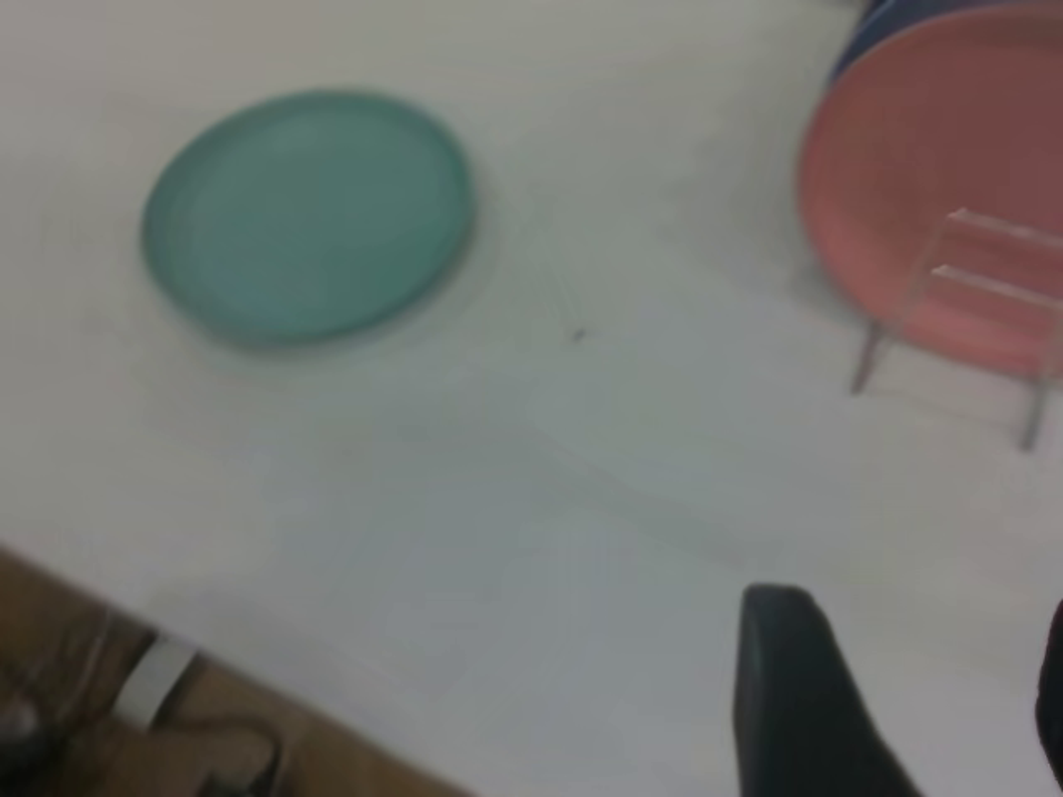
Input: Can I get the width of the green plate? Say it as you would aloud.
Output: Two hundred five millimetres
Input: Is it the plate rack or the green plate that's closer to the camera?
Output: The plate rack
